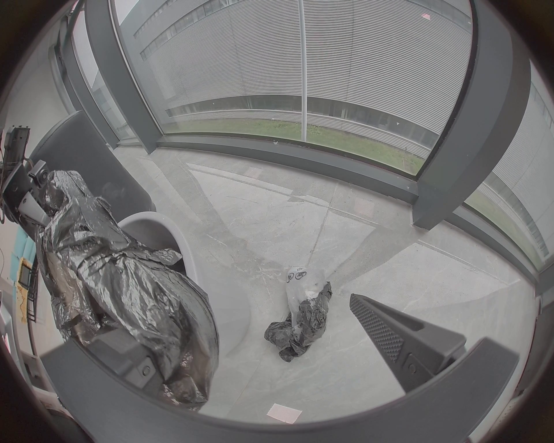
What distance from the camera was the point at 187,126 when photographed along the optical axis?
656 millimetres

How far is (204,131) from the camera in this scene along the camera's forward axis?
0.646 meters

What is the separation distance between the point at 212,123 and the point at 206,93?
0.145m

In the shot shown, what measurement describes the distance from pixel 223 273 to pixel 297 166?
1.338 ft

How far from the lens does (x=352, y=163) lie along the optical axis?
0.430 metres

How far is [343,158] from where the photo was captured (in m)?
0.447

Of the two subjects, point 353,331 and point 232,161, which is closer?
point 353,331

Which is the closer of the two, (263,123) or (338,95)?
(338,95)

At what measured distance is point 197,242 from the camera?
0.397 m

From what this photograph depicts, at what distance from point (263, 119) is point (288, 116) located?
0.327ft

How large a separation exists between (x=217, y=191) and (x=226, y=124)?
1.083 ft

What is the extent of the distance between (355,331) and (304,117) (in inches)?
23.30

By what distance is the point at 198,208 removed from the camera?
0.460 meters

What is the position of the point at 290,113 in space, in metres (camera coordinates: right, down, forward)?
(0.047, -0.357, 0.424)

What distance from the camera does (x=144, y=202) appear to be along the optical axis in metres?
0.389

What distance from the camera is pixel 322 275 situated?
10.06 inches

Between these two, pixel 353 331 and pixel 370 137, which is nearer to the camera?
pixel 353 331

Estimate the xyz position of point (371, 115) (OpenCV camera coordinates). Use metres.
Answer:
(0.261, -0.296, 0.317)

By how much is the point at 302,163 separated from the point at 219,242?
14.17 inches

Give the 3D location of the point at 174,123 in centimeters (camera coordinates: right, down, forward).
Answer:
(-59.6, -57.6, 66.7)

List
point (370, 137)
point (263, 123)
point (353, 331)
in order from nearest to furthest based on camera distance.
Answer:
point (353, 331)
point (370, 137)
point (263, 123)

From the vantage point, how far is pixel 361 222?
0.375 meters

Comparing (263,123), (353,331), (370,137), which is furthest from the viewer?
(263,123)
